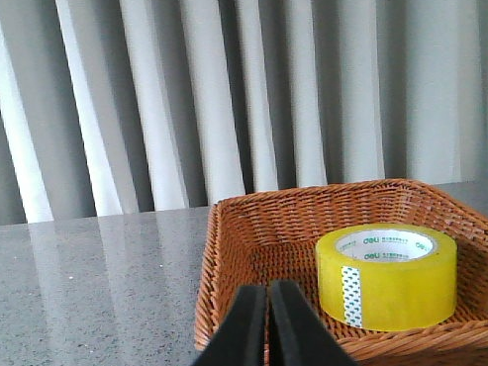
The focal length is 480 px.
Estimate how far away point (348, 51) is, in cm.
73.6
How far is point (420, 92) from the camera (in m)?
0.757
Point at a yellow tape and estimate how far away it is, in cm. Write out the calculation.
Pixel: (386, 274)
Edges: (319, 277), (455, 277)
Span in pixels = 455 − 319 = 136 px
Actual span ≈ 10.2 cm
Distance from the camera = focal length × actual span / span in pixels = 480 × 10.2 / 136 = 36.0 cm
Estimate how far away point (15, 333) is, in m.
0.431
